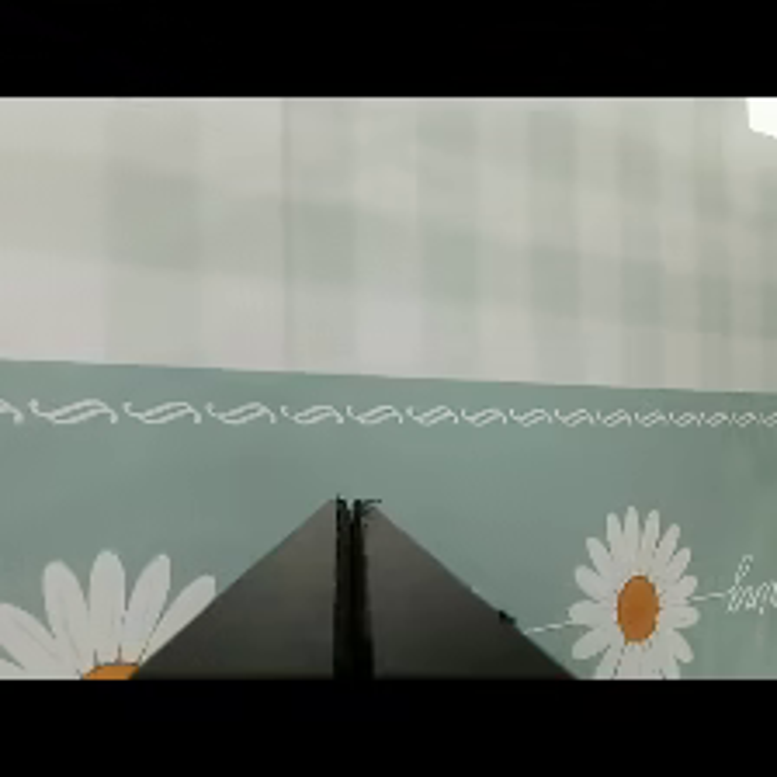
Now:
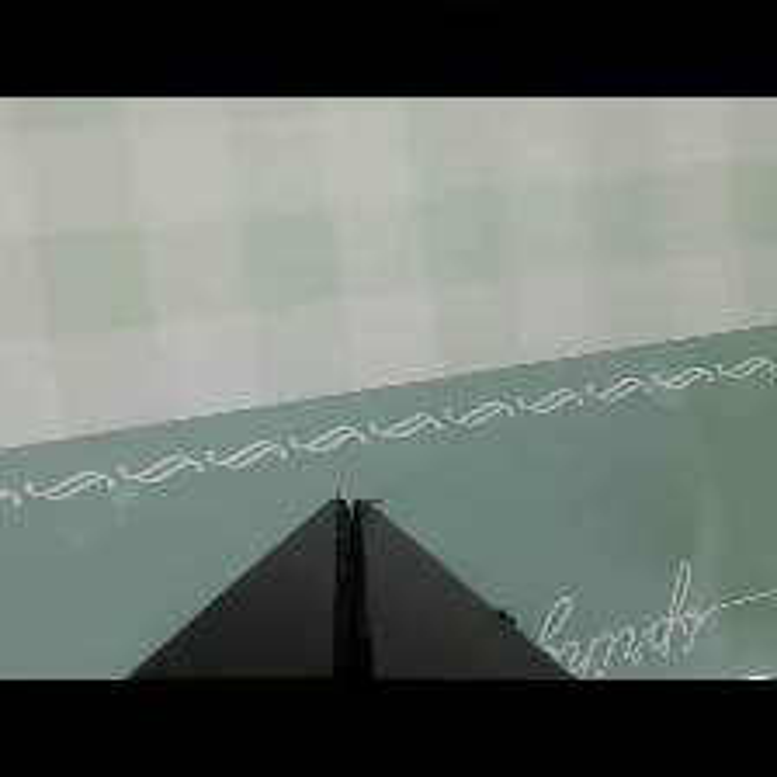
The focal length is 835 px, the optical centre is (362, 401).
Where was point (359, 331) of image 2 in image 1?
[208, 305]
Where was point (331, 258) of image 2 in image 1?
[190, 227]
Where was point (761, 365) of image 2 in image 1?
[547, 417]
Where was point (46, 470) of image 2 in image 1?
out of view
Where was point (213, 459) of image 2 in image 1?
[34, 408]
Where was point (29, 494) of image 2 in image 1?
out of view
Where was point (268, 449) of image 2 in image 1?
[98, 408]
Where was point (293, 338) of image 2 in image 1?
[141, 297]
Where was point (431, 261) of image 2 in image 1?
[284, 256]
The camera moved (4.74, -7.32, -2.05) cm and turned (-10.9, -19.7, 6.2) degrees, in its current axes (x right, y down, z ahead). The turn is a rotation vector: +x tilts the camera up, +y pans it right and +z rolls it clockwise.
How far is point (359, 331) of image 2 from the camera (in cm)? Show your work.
Same point in image 1: (208, 305)
Lens distortion: small
Without the rotation = (208, 305) rotated by (10.9, 19.7, -6.2) degrees = (479, 140)
Shift in y = 140 - 331 = -191 px
Pixels from centre = 140 - 401 = -261 px
Depth = (focal length * move down - pixels from centre * move ahead) / shift = (835 * (-7.32) - (-261) * (-2.05)) / (-191) = (-6112.2 - 535.05) / (-191) = -6647.25 / (-191) = 34.8 cm
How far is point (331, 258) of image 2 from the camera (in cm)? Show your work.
Same point in image 1: (190, 227)
Lens distortion: small
Without the rotation = (190, 227) rotated by (10.9, 19.7, -6.2) degrees = (451, 60)
Shift in y = 60 - 258 = -198 px
Pixels from centre = 60 - 401 = -341 px
Depth = (focal length * move down - pixels from centre * move ahead) / shift = (835 * (-7.32) - (-341) * (-2.05)) / (-198) = (-6112.2 - 699.05) / (-198) = -6811.25 / (-198) = 34.4 cm
